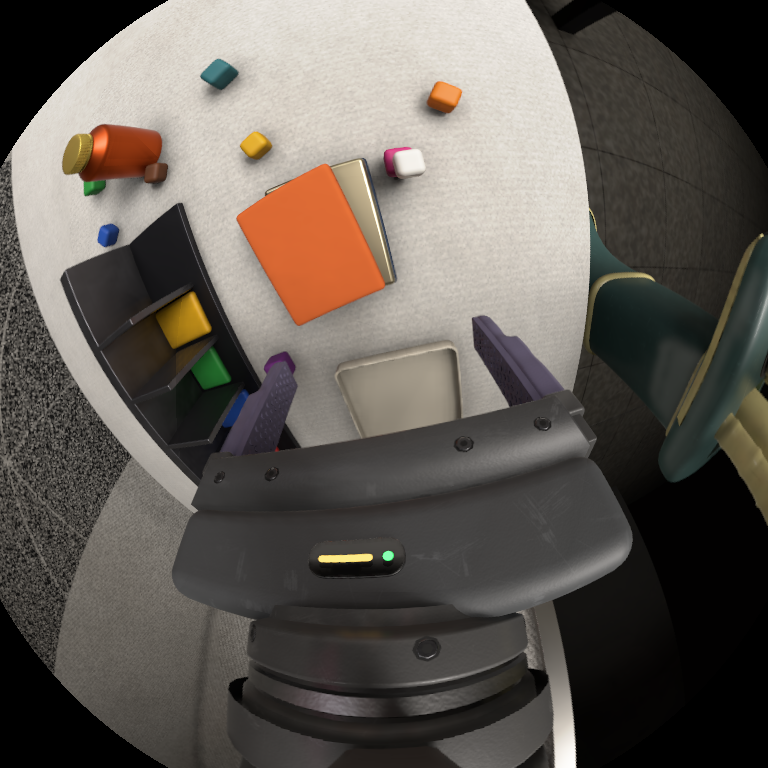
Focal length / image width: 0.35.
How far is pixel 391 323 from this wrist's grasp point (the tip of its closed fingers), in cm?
17.9

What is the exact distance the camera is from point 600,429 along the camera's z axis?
1.609 m

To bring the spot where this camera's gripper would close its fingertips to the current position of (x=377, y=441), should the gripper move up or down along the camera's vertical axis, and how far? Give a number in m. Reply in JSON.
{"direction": "down", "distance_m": 0.033}

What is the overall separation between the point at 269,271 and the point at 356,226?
9.7 cm

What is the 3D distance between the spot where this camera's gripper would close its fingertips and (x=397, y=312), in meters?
0.176

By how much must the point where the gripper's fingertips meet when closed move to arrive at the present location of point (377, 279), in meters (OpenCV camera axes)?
(-0.003, -0.083, 0.092)

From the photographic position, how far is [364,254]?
0.748 feet

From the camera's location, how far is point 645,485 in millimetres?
2634

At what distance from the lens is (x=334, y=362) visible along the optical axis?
352 millimetres

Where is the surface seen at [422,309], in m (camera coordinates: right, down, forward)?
(0.047, -0.090, 0.310)

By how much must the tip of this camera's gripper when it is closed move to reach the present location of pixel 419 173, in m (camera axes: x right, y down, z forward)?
(0.034, -0.165, 0.027)

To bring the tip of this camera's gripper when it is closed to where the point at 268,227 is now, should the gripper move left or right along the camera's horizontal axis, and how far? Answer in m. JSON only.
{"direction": "left", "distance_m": 0.107}

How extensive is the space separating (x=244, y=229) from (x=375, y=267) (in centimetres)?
13.8

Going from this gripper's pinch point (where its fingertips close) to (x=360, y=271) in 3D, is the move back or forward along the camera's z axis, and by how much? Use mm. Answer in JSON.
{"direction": "forward", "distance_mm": 86}

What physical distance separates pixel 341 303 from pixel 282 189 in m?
0.131

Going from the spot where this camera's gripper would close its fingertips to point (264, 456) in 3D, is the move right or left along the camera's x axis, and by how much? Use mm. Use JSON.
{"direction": "left", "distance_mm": 32}

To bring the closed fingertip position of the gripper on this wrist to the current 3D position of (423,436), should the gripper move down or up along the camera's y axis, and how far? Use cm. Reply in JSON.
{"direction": "down", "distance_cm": 3.1}

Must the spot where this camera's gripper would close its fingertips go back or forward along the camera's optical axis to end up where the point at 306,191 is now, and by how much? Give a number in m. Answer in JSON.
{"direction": "forward", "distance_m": 0.037}

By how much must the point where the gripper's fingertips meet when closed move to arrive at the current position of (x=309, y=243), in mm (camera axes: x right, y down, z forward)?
(-67, -114, 67)

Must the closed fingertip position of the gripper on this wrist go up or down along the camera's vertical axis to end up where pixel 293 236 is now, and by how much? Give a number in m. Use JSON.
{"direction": "up", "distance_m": 0.121}
